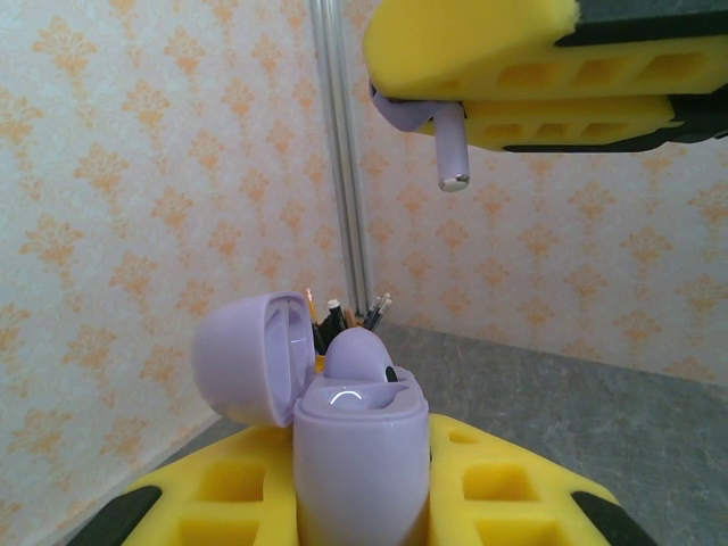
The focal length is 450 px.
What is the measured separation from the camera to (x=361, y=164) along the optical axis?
81.1 cm

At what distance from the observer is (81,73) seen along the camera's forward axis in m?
0.462

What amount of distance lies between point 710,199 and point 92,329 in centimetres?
74.7

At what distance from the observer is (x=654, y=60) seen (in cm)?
7.7

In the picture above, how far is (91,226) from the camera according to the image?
1.595 ft

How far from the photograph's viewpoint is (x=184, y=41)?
554mm

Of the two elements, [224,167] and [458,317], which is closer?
[224,167]

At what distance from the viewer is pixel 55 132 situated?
0.448m

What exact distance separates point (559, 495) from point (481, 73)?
0.222ft

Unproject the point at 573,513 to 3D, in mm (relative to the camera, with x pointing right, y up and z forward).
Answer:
(27, -30, 55)

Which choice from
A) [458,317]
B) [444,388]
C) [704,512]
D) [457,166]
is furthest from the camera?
[458,317]

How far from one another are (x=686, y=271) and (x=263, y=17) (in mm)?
685

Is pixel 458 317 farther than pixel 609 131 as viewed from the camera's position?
Yes

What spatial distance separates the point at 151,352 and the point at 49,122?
280mm

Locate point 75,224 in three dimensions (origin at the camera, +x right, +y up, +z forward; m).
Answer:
(-0.302, 0.053, 0.473)

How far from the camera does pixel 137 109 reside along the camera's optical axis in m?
0.515

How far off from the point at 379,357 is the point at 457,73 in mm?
53

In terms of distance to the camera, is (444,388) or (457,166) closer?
(457,166)

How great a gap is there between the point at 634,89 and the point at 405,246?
73.6 cm

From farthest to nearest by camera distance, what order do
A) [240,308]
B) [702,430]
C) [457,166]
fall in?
[702,430]
[457,166]
[240,308]

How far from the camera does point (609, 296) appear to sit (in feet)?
2.135

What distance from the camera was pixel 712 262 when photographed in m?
0.565

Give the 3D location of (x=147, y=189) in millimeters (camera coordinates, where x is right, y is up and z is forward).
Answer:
(-254, 102, 535)
